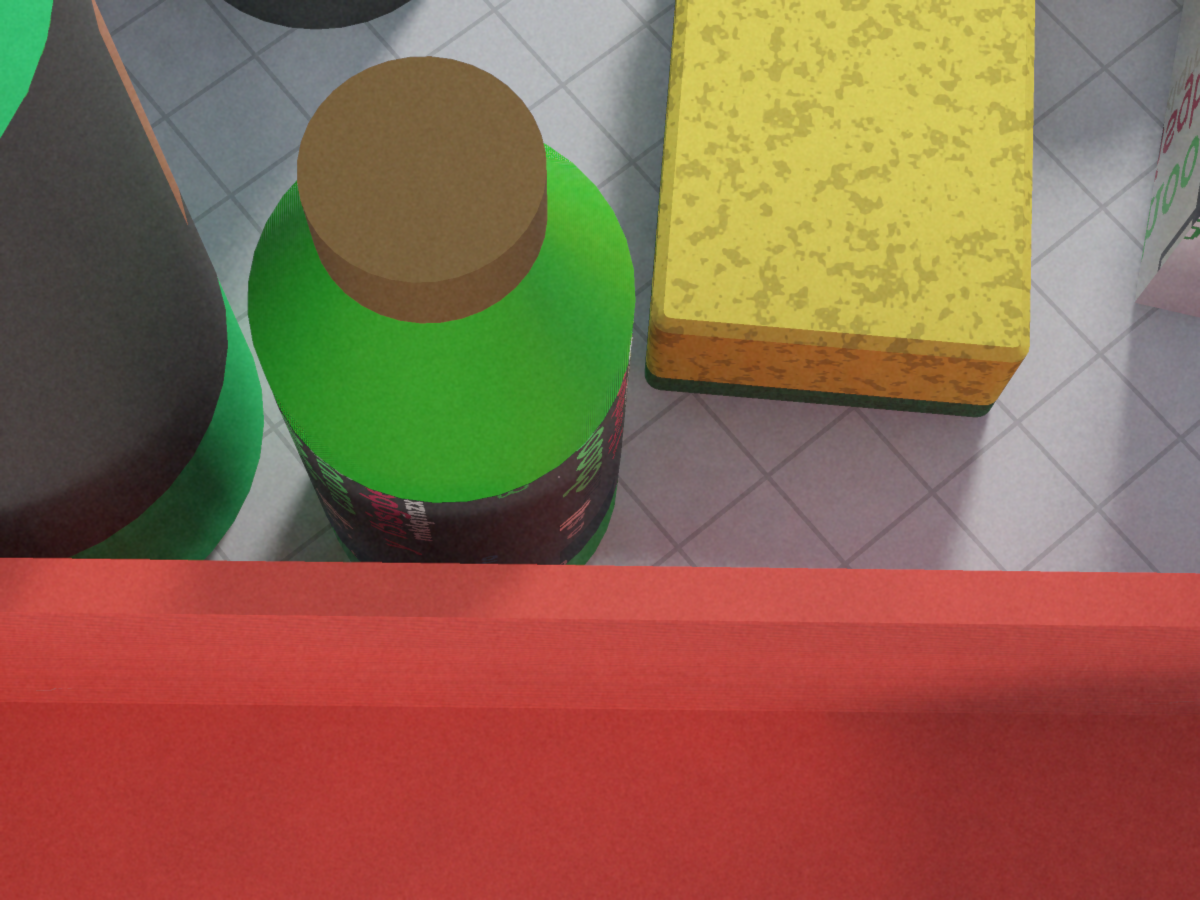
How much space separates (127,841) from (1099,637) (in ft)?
0.55

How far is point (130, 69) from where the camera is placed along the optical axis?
1.211ft

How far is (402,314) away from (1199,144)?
171 millimetres

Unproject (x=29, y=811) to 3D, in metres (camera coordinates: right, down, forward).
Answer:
(-0.098, 0.062, 0.322)

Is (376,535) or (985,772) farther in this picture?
(985,772)

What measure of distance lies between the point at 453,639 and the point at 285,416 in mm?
41

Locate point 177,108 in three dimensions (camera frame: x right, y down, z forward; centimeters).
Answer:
(-8.3, -6.7, 36.7)

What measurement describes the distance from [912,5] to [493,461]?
14.0 centimetres

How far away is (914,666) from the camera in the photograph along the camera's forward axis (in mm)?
290

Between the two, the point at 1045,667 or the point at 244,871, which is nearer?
the point at 1045,667

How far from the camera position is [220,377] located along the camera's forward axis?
304mm

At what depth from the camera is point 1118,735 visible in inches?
12.97

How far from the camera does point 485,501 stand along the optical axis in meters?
0.27

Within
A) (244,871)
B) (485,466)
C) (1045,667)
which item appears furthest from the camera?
(244,871)

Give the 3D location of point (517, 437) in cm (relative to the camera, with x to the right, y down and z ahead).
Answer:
(-1.1, -0.2, 25.1)

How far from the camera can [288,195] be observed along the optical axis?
261 mm

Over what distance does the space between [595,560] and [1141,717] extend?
0.10m

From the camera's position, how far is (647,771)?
32.6cm

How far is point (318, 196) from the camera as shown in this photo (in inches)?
8.77

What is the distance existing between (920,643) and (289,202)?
0.363 ft

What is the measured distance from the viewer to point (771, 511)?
13.54 inches

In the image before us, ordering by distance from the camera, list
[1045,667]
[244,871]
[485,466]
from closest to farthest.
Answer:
[485,466]
[1045,667]
[244,871]
